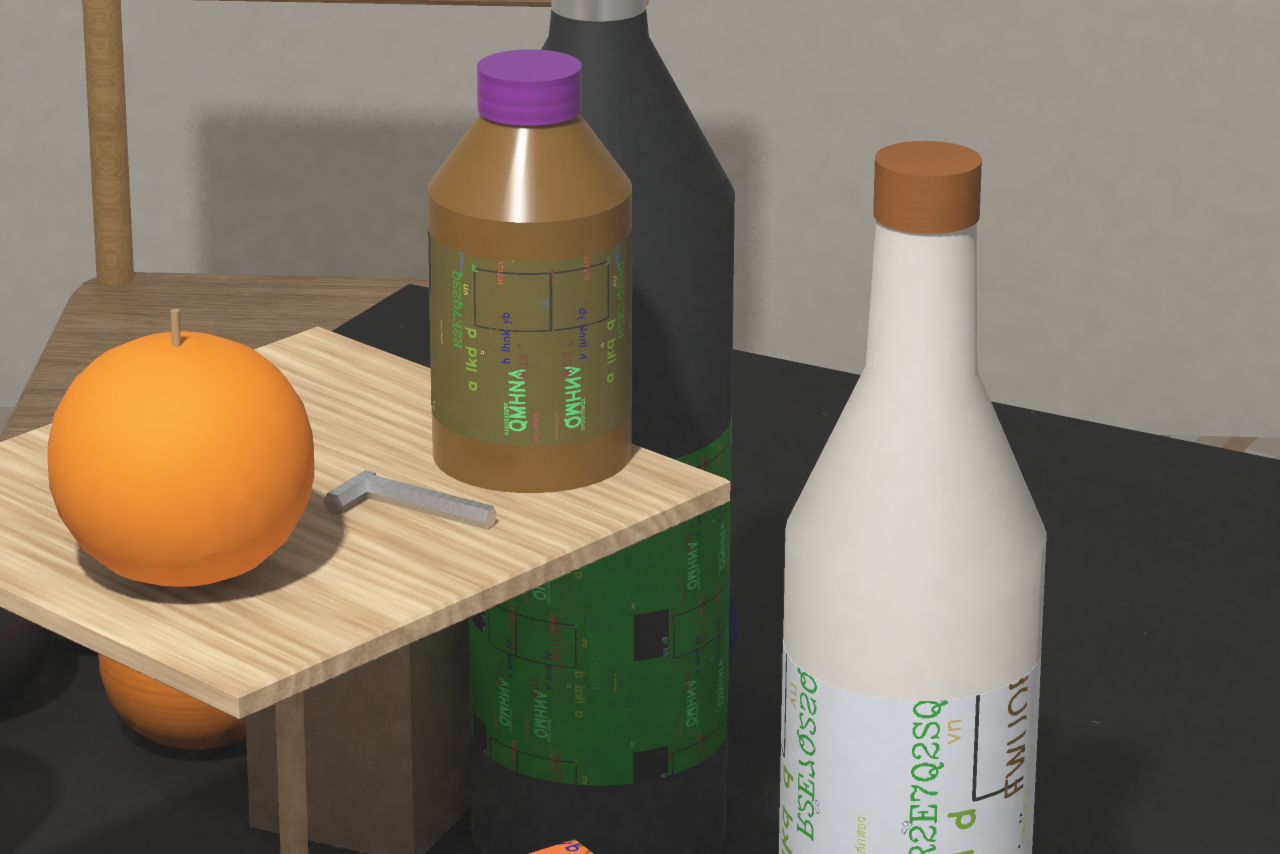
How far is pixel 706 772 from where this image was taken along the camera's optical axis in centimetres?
137.0

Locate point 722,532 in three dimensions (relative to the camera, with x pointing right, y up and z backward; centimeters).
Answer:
(2.7, -3.5, -134.5)

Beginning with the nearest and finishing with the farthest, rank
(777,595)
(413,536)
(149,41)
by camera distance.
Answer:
1. (413,536)
2. (777,595)
3. (149,41)

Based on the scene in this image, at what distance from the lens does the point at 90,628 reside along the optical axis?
43.41 inches

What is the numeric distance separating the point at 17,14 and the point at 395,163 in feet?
1.258

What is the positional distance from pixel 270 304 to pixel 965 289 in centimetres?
190.1

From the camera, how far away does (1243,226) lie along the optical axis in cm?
387.1

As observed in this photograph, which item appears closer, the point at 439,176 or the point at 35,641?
the point at 439,176

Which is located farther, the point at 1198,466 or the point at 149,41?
the point at 149,41

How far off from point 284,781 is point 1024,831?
221mm

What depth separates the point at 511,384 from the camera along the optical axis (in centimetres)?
117.1

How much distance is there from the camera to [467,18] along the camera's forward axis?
12.569ft

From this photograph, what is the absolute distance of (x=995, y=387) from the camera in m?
3.949

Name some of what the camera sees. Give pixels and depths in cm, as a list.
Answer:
- bottle (914, 564): 115.1 cm

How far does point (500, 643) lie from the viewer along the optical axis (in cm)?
134.5

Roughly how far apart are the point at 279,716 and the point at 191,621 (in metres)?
0.112

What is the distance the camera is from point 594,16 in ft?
4.186

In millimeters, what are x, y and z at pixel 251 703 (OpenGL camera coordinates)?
(-102, -73, -1069)
